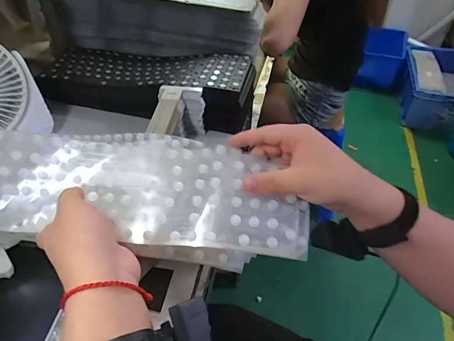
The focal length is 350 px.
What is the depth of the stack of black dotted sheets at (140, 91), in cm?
62.7
